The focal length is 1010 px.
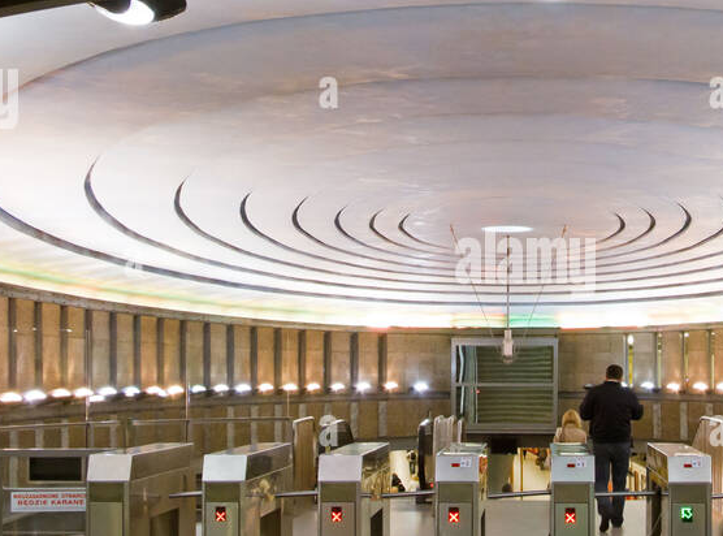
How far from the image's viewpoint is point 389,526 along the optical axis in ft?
39.0

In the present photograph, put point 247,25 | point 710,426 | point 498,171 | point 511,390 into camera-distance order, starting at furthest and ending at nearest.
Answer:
point 511,390, point 710,426, point 498,171, point 247,25

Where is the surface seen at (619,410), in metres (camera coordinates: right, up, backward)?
(2.61, -1.44, -9.89)

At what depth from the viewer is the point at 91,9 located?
5.91 m

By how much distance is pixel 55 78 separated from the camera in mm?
7392

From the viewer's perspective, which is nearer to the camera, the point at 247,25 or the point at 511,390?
the point at 247,25

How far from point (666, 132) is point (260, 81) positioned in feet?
11.8

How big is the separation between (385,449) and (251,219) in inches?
157

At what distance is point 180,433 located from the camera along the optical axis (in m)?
20.7

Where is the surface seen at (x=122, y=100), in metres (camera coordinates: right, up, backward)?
(-1.72, 1.22, -7.91)

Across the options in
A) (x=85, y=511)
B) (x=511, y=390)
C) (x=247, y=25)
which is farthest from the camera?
(x=511, y=390)

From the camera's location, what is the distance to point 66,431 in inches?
593

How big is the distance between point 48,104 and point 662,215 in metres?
8.01

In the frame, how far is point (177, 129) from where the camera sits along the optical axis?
8876 mm

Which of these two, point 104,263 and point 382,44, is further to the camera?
point 104,263

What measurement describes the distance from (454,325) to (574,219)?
1641 cm

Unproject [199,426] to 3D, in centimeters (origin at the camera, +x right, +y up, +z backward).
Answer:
(-307, -310, -2021)

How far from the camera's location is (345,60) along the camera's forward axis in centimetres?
690

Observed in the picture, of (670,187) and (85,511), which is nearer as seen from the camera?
(85,511)

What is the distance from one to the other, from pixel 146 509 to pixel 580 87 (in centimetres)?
489

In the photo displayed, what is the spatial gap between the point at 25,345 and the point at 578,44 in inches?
448

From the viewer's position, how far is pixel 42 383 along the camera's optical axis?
1612 cm

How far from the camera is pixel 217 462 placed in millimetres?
7993
